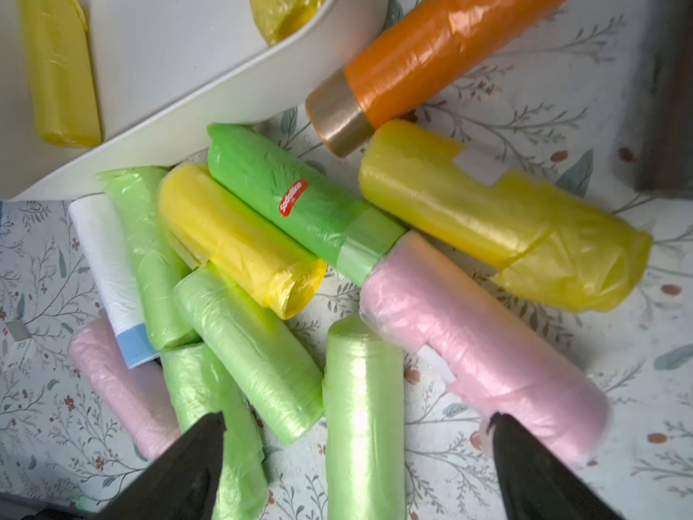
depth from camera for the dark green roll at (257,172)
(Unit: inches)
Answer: It's about 8.2 in away.
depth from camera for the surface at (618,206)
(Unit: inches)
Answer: It's about 6.5 in away.
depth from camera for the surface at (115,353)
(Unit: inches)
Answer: It's about 11.8 in away.
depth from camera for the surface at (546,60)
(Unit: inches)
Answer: It's about 6.8 in away.
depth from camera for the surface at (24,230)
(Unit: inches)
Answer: It's about 15.9 in away.
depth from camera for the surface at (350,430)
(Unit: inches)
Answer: It's about 7.7 in away.
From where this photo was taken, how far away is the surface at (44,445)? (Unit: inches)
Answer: Maybe 17.0 in.
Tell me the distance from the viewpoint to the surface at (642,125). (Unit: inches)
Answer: It's 6.2 in away.
